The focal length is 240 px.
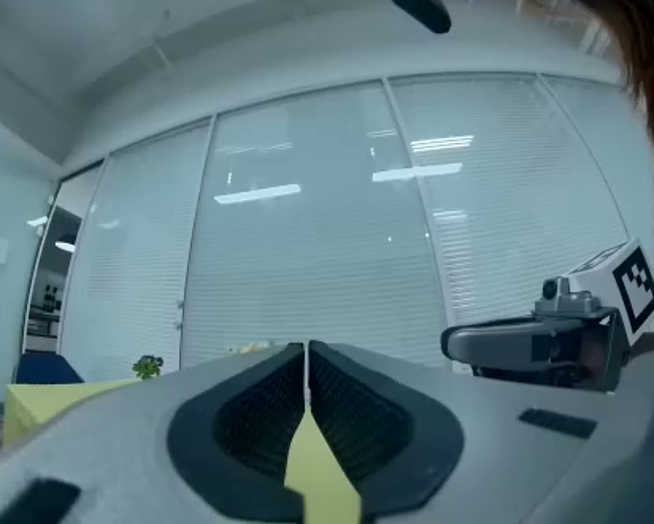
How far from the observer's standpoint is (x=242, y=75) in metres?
1.337

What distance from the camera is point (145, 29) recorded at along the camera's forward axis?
1.149 m

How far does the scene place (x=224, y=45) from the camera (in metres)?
1.530

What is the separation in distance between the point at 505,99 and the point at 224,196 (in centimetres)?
165.3

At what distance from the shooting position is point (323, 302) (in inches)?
35.84

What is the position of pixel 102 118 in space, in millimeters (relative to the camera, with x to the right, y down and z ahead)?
(-2394, -1467, 1612)

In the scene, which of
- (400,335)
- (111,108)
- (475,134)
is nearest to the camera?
(400,335)

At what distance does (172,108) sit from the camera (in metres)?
1.379

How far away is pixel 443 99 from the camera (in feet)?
3.471

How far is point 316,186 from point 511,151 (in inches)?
37.90

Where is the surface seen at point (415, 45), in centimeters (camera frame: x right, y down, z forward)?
(63.6, -139.8, 117.2)

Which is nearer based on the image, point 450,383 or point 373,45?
point 450,383

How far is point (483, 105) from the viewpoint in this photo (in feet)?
3.341

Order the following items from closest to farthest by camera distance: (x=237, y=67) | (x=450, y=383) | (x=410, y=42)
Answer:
(x=450, y=383)
(x=410, y=42)
(x=237, y=67)

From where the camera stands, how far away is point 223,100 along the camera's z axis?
1.288m

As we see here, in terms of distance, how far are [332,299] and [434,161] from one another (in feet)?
2.446

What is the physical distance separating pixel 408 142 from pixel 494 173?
0.417 m

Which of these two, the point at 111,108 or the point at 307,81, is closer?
the point at 307,81

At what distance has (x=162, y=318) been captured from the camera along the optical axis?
97.9 centimetres

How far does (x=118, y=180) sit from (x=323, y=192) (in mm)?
1569

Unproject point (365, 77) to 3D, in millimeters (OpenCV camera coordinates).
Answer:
(256, -1064, 1148)

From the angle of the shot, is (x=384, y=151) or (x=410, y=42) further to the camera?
(x=410, y=42)

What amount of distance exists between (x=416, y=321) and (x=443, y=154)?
0.733 metres
